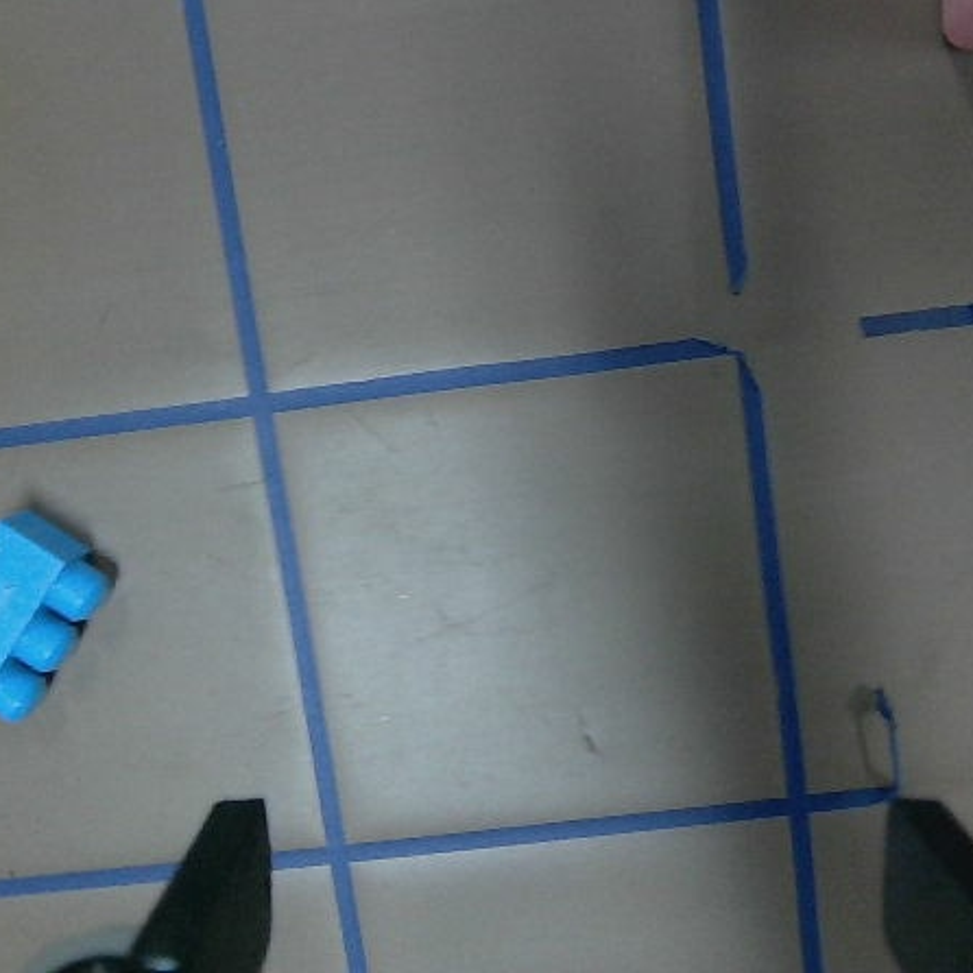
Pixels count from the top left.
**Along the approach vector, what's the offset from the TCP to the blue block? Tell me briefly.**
Around 31.7 cm forward.

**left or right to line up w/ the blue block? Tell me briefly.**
My answer: left.

